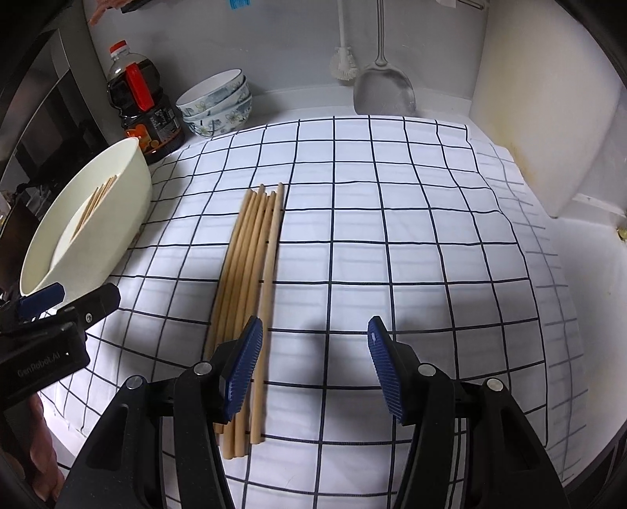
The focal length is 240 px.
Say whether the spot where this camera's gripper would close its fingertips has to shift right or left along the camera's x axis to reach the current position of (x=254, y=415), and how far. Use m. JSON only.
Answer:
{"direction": "left", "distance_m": 0.042}

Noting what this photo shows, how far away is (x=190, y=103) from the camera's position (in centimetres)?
25.0

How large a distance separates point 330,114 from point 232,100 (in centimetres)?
16.8

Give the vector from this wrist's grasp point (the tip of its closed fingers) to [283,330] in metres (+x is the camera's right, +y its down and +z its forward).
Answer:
(-0.024, 0.010, 0.042)

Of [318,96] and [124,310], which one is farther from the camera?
[318,96]

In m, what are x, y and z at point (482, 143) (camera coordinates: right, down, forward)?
(0.241, -0.178, 0.252)

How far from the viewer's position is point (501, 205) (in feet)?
0.682

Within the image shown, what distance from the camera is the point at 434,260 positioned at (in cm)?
18.8

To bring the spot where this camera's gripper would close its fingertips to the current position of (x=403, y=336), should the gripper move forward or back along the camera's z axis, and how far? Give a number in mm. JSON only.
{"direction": "forward", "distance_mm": 31}

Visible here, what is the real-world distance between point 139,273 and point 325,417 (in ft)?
0.761

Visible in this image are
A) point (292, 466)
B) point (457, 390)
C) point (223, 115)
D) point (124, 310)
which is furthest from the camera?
point (223, 115)

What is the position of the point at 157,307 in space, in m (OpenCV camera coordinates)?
(-0.148, 0.038, 0.190)

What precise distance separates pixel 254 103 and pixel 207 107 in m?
0.127

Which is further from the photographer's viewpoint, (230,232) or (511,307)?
(230,232)

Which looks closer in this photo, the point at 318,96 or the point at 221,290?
the point at 221,290

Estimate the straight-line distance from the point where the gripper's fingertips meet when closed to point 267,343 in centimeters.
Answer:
5.5

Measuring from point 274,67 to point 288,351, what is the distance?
0.436 meters

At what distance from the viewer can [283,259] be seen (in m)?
0.203

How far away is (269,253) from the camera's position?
0.206 meters

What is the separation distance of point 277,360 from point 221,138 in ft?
1.036

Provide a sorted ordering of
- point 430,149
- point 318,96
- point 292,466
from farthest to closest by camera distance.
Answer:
point 318,96 > point 430,149 > point 292,466

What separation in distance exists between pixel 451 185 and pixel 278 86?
342 mm

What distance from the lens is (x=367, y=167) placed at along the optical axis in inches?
10.08

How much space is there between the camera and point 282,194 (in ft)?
0.800

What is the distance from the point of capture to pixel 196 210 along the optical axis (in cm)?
25.0

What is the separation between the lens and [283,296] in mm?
185

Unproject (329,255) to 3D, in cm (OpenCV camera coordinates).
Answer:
(1.2, -1.0, 20.1)
